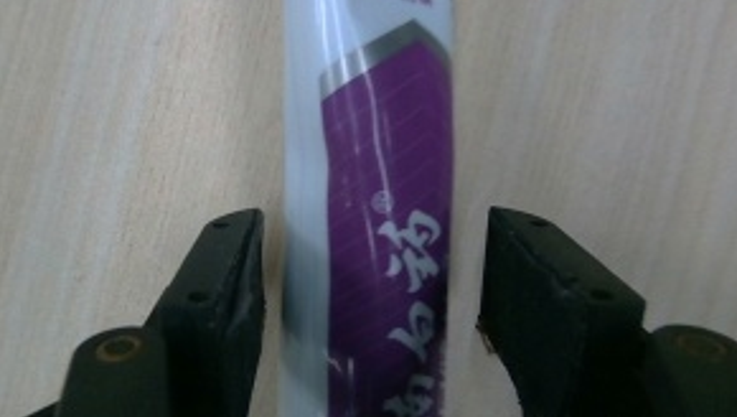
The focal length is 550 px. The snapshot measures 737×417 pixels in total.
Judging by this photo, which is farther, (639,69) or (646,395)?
(639,69)

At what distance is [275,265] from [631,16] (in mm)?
93

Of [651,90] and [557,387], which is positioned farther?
[651,90]

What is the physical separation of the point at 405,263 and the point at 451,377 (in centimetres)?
4.7

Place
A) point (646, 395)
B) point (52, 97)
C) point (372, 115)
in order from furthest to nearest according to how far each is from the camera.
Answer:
point (52, 97)
point (372, 115)
point (646, 395)

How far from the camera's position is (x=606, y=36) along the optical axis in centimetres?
12.3

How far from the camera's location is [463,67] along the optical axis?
12.0 cm

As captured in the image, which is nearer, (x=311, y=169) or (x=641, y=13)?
(x=311, y=169)

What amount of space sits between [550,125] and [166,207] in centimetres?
8.4

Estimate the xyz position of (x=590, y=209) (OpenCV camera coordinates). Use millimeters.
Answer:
(48, 0, 124)

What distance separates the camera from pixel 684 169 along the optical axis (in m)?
0.126

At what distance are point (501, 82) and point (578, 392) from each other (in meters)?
0.070

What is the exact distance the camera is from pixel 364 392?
0.089 m

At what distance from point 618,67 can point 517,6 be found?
0.026m

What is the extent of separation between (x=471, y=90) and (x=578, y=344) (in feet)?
0.214

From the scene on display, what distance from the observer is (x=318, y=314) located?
9.2 cm

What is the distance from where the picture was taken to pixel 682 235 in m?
0.126

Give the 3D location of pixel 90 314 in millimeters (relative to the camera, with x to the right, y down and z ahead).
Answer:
(-60, 23, 114)

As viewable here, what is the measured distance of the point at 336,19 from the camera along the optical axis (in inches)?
3.41

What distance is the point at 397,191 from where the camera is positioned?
0.286 feet

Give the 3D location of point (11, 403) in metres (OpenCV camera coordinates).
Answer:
(-0.078, 0.042, 0.114)

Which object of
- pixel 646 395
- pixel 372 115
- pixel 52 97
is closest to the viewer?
pixel 646 395

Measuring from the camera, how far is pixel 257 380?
0.347ft
